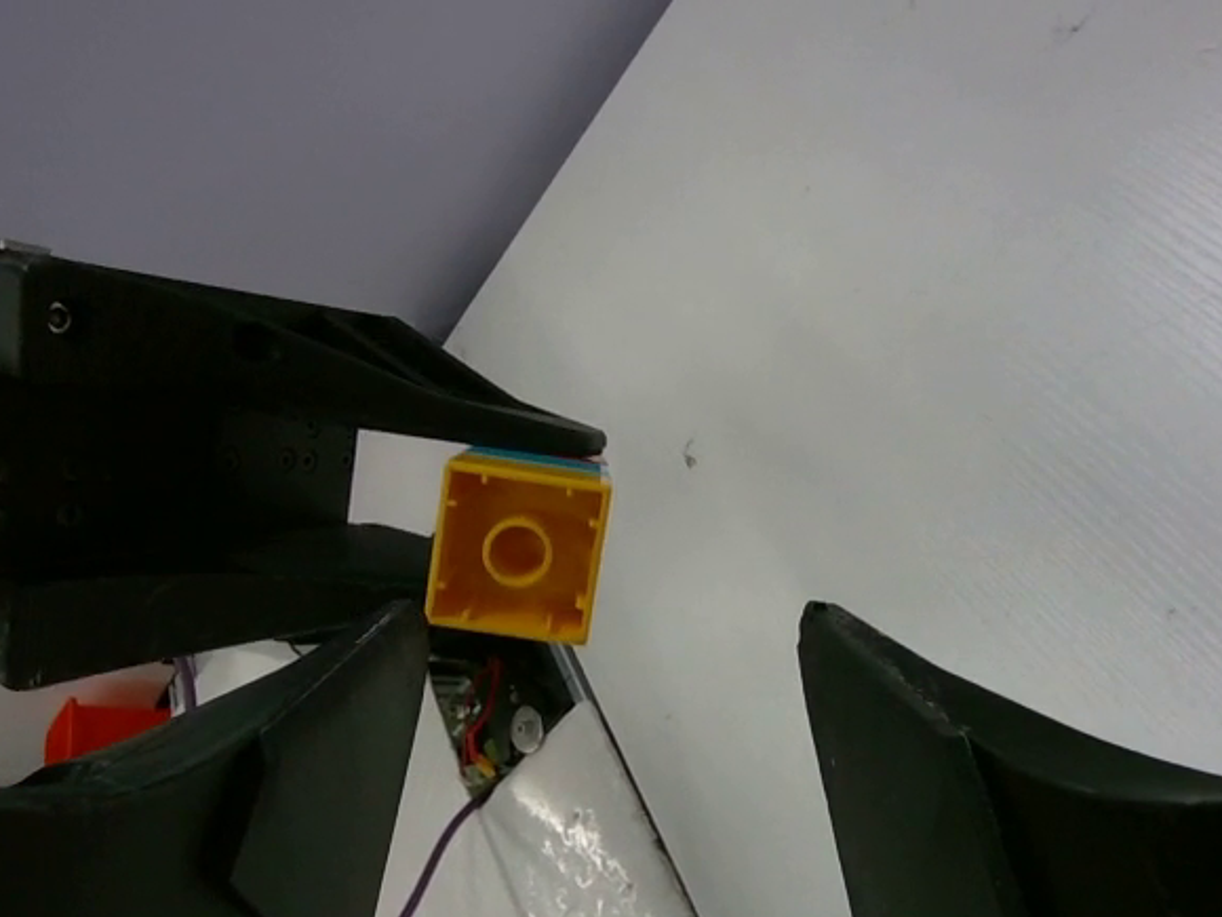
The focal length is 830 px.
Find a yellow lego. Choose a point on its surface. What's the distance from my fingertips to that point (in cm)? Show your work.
Where the fingertips would meet: pixel (610, 619), depth ≈ 14.9 cm
Yellow lego: pixel (521, 528), depth ≈ 16.1 cm
Forward = object depth - fingertip depth = 16.1 - 14.9 = 1.2 cm
Right of the fingertips ≈ -1.7 cm
Down from the fingertips ≈ -1.6 cm
Straight-line distance = √(forward² + right² + down²) = √(1.2² + (-1.7)² + (-1.6)²) = 2.6 cm
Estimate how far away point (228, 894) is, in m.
0.076
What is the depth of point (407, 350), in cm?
22.0
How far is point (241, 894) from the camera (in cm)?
7.8
